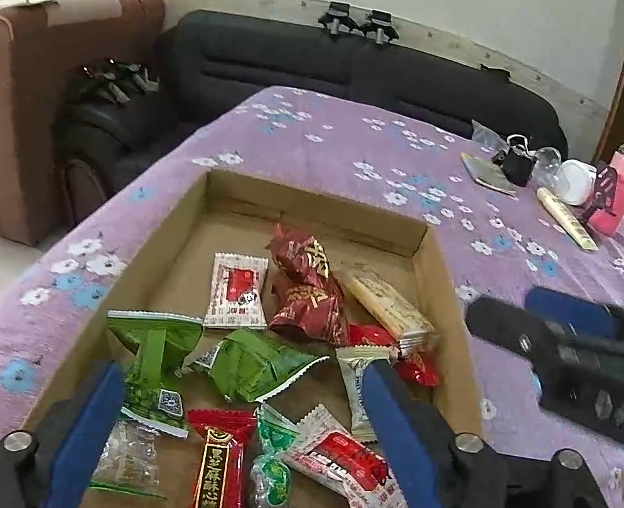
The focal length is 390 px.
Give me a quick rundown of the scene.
An open cardboard box of individually wrapped snacks sits on a flowery tablecloth, with gripper fingers reaching in from the bottom and right edges. A few odds and ends lie at the right side of the table. Behind it there's a dark sofa against the wall.
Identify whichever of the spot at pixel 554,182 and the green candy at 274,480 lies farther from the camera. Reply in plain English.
Looks like the spot at pixel 554,182.
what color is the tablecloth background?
light purple
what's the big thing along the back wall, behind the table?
It's a black sofa.
